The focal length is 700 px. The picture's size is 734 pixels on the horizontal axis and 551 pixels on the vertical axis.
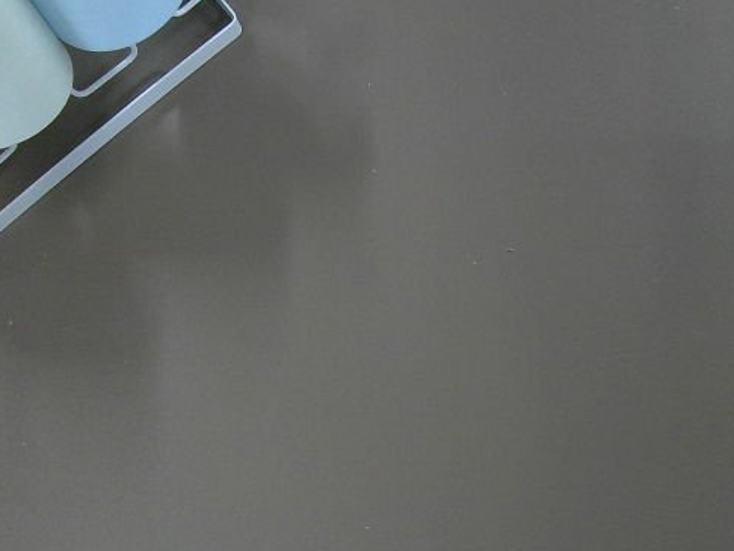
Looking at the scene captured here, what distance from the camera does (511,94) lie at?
40.8cm

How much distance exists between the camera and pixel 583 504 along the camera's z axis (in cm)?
37.1

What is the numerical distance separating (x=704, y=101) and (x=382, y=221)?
0.199 meters

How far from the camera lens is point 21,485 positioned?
0.388 meters

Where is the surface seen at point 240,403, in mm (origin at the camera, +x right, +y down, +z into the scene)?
(-69, 71, 389)

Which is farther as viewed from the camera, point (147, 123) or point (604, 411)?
point (147, 123)

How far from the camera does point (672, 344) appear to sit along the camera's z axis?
0.381 metres

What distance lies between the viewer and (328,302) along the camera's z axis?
0.395m

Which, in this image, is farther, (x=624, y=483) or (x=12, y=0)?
(x=624, y=483)

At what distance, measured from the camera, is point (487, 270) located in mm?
393

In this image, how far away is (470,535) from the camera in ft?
1.218

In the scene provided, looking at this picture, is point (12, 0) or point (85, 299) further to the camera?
point (85, 299)

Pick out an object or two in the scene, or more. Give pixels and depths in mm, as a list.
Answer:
- cup rack [106, 133]: 411 mm

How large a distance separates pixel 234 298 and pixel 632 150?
9.51 inches

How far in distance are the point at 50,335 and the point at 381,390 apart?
0.614 feet

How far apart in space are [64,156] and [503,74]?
0.844ft

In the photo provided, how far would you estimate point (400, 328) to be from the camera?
39.1 centimetres

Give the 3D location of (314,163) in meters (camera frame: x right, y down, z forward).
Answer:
(-0.030, -0.064, 0.408)
